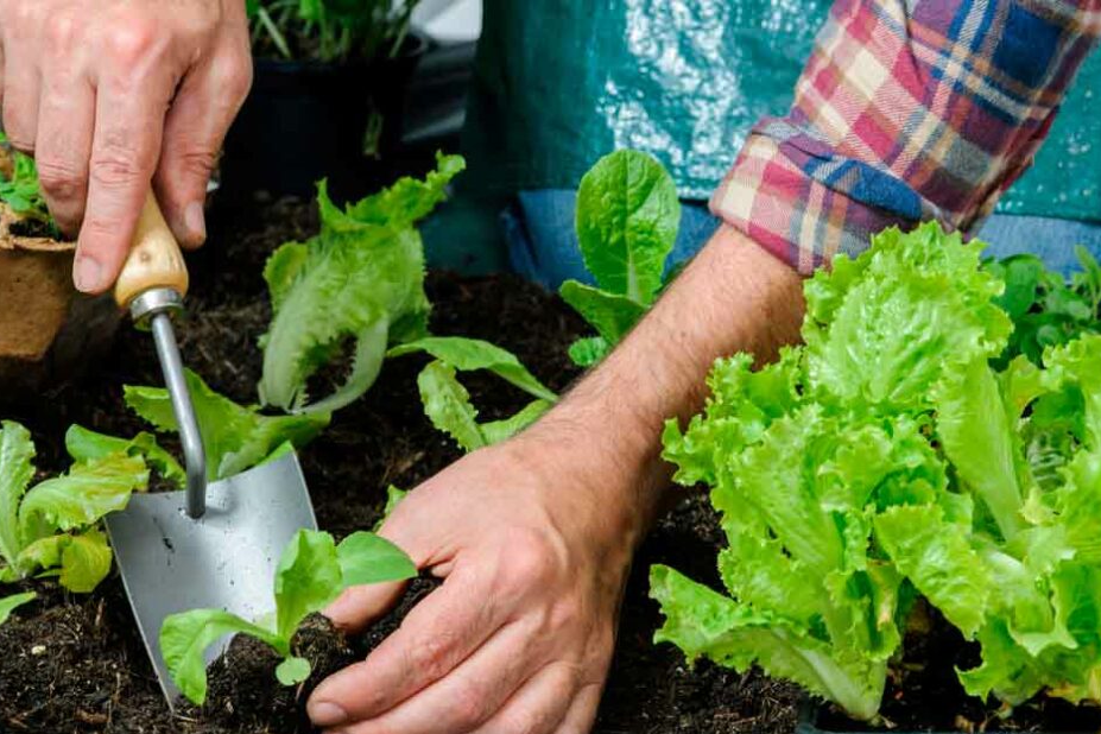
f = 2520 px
Does a 50 mm opening suffice to grasp the curly leaf lettuce at (350, 292) across its width? no
Test: the garden trowel width greater than 41 mm? yes
Using depth, how far is the biodegradable seed pot at (8, 278) from the garden trowel at (204, 513), in mm? 151 mm
Measure longest side of the black plant pot at (321, 127). I need it in mm. 147 mm
